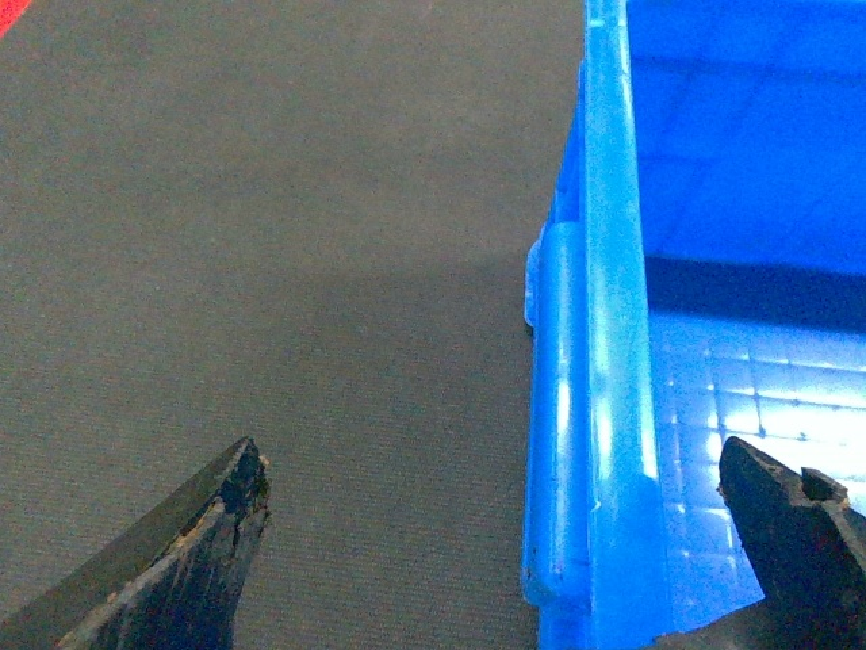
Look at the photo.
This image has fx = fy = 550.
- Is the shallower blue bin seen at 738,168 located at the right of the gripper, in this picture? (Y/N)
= Y
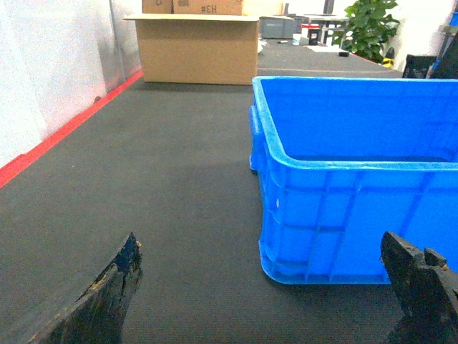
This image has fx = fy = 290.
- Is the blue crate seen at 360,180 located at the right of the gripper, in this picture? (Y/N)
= Y
